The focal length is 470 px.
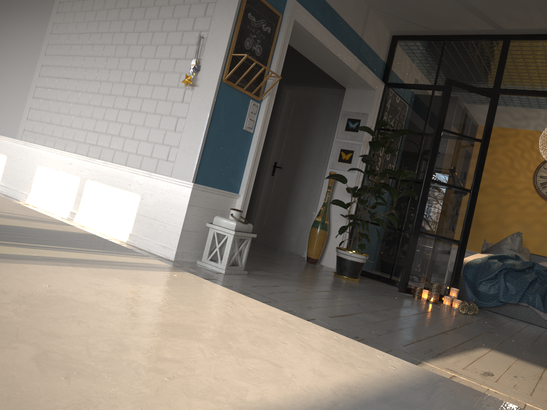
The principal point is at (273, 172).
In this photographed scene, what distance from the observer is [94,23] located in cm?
467

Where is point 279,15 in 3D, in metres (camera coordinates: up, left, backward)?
(1.35, -0.05, -4.04)

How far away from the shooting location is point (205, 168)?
3643 millimetres

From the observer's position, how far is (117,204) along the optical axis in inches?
157

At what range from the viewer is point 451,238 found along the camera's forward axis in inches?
197

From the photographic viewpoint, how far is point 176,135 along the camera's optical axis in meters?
3.72

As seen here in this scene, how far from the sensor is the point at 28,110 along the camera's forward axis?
508 centimetres

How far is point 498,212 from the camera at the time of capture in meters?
7.35

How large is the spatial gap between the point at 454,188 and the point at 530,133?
317 centimetres

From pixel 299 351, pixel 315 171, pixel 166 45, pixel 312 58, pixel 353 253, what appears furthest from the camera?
pixel 315 171

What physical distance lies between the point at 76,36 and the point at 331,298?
361cm

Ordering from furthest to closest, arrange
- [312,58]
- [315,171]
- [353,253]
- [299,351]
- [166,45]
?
[315,171] > [312,58] > [353,253] > [166,45] > [299,351]

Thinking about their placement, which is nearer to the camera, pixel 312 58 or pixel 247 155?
pixel 247 155

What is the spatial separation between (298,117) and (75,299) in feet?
21.6

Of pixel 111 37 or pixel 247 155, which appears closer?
pixel 247 155

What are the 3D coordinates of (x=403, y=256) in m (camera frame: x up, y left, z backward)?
(-0.95, -1.48, -5.38)

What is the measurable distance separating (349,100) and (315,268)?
2174mm

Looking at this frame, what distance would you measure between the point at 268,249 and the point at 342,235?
978 millimetres

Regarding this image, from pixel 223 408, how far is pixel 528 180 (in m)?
8.01

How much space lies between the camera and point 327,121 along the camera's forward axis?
6.53 m

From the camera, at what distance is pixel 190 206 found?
3.58 meters

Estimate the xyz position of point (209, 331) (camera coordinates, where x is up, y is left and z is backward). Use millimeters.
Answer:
(-105, 42, -313)

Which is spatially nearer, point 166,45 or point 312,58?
point 166,45
